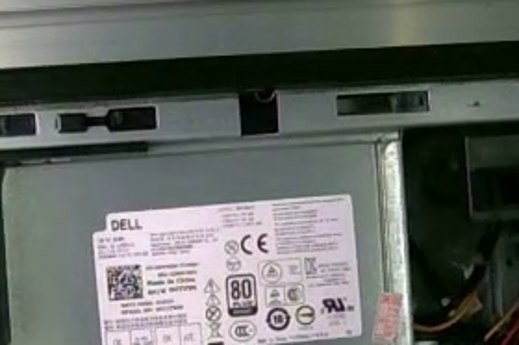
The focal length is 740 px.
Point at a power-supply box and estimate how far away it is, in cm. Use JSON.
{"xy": [197, 290], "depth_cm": 21.7}
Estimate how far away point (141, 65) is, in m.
0.205
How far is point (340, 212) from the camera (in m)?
0.218
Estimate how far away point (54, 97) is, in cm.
20.4
